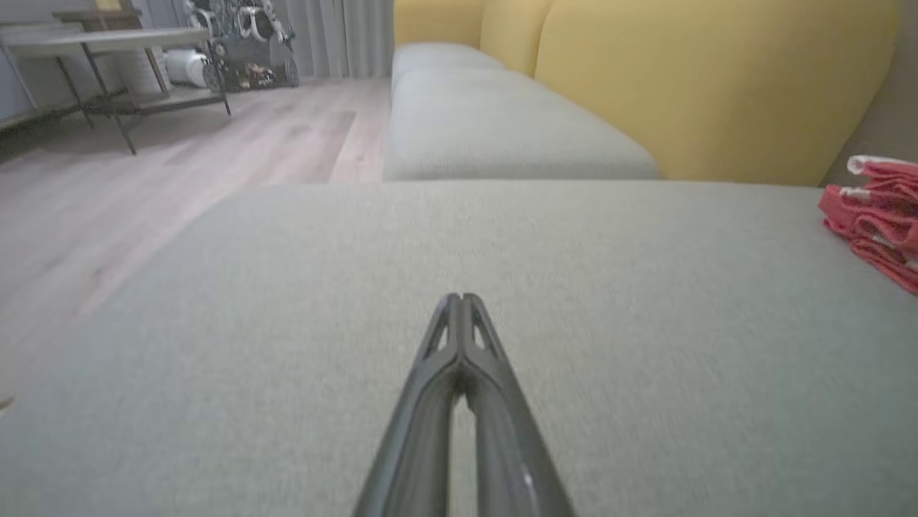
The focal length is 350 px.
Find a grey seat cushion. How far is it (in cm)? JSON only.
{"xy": [483, 124], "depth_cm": 74.0}
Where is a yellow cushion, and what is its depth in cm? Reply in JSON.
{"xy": [731, 81], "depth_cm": 59.4}
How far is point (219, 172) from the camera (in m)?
1.38
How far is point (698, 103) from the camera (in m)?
0.66
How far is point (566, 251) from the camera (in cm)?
32.8
